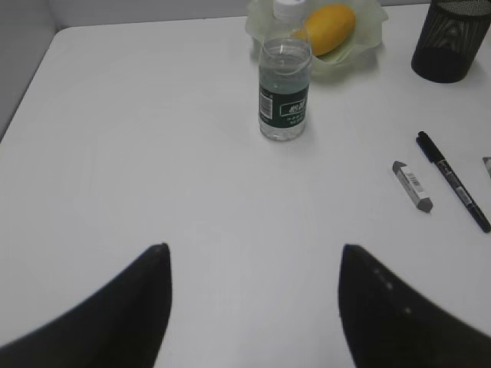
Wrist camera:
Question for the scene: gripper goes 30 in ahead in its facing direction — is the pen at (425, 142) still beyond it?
Nope.
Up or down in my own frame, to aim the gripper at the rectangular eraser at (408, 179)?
It's down in the gripper's frame.
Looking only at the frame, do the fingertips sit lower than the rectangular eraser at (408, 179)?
Yep.
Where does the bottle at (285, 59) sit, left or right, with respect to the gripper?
I'd say right.
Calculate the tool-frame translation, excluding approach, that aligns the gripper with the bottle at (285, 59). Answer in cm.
It's 3.7 cm to the right and 4.3 cm up in the gripper's frame.
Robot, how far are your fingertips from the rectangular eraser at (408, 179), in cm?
34.0 cm.
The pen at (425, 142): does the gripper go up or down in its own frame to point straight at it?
In the gripper frame, pointing straight at the pen at (425, 142) requires the gripper to move down.
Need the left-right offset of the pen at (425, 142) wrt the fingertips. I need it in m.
My estimate is 0.210 m to the right.
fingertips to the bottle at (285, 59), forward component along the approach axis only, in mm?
310 mm forward.
